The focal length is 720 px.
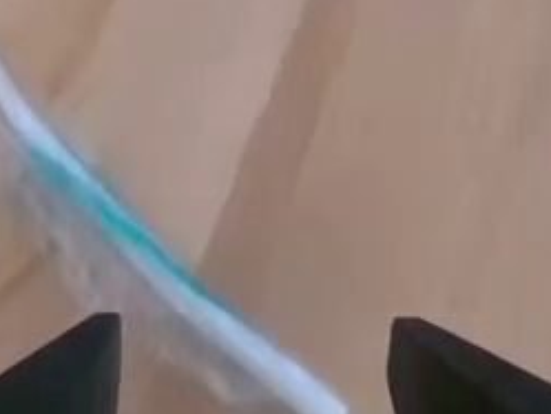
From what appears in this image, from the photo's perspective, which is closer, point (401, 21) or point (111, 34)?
point (111, 34)

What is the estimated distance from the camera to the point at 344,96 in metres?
0.187

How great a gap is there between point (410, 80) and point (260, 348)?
84 millimetres

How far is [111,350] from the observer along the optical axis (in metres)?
0.094

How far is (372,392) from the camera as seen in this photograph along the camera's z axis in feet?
0.528

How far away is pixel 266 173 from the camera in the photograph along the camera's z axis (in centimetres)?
17.4

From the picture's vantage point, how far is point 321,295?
0.546ft

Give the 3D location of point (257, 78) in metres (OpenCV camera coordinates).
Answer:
(-0.005, -0.032, 0.183)

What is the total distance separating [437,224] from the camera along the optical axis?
18.0cm

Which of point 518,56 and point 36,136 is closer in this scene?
point 36,136

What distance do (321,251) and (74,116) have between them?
0.067 m

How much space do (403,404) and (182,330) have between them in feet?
0.215

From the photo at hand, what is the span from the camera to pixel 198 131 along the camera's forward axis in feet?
0.571

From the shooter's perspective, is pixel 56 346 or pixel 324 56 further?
pixel 324 56

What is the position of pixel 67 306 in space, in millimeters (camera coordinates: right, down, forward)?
(-45, 22, 152)

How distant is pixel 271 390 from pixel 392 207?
0.179 feet

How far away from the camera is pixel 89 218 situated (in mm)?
160

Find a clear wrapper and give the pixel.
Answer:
[63, 195]
